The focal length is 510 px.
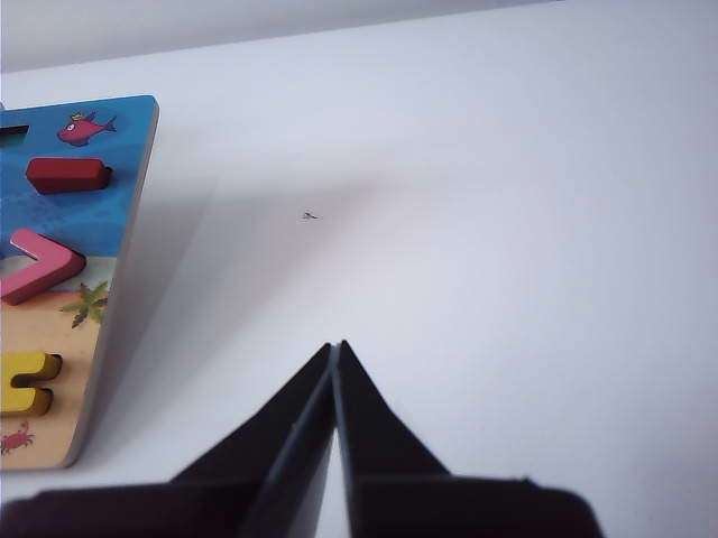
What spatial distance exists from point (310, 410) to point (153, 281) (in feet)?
0.645

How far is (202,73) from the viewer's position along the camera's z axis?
446mm

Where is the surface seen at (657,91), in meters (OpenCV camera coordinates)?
(0.192, -0.116, 0.337)

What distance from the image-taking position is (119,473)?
0.181 metres

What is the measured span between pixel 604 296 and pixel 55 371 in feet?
0.720

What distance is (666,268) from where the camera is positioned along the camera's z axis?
22.4cm

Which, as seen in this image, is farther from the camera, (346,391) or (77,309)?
(77,309)

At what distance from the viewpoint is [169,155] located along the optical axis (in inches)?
13.63

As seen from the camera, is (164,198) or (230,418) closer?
(230,418)

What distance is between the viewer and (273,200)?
0.294 metres

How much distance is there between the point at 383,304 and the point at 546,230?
0.299ft

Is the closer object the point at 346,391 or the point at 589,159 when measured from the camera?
the point at 346,391

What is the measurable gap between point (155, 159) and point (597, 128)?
28.5 cm

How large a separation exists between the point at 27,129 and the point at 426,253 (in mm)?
209

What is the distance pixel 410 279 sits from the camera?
23.6 centimetres

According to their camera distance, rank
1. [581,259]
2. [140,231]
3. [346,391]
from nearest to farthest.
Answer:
[346,391]
[581,259]
[140,231]

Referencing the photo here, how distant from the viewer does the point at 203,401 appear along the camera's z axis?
0.199 meters

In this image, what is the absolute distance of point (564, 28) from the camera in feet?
1.409

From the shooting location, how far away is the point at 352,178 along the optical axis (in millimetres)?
302

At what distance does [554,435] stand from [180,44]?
0.509 m

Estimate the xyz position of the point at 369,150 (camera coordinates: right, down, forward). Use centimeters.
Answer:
(0.3, -7.4, 32.2)

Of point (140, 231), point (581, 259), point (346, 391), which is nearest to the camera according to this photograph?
point (346, 391)

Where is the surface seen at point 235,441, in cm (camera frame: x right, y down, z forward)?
(-1.8, 2.5, 7.3)
